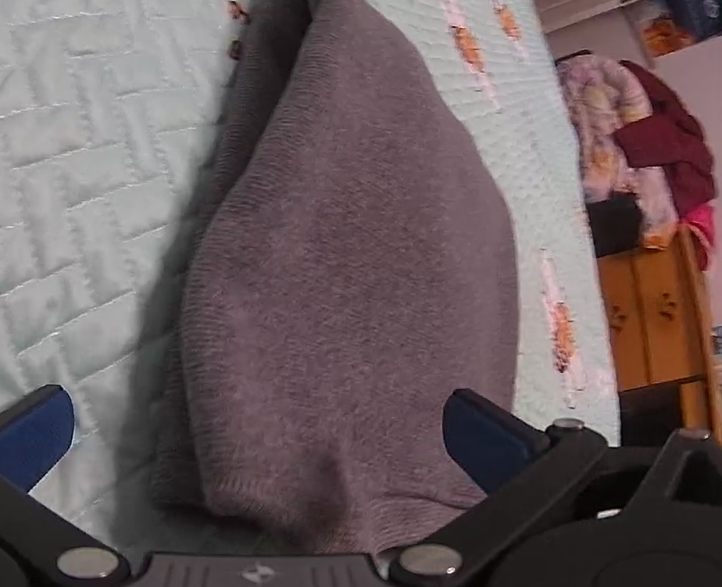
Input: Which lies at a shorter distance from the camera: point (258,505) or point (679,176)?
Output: point (258,505)
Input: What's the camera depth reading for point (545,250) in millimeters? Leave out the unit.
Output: 628
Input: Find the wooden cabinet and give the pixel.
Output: (651,316)
